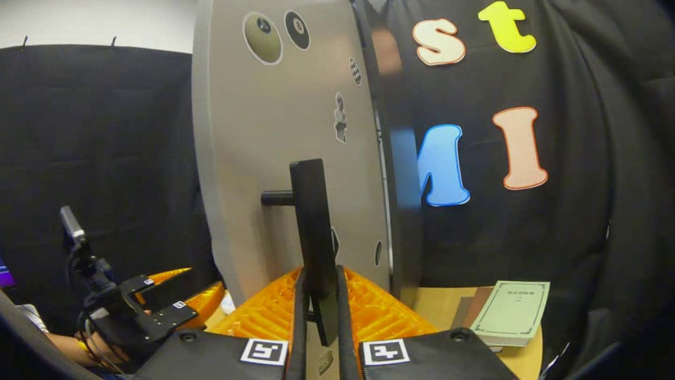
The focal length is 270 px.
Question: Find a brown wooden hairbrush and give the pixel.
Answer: can't see any brown wooden hairbrush

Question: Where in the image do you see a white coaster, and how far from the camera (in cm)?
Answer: can't see any white coaster

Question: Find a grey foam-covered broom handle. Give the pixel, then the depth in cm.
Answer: grey foam-covered broom handle not visible

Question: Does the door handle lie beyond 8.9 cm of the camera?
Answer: yep

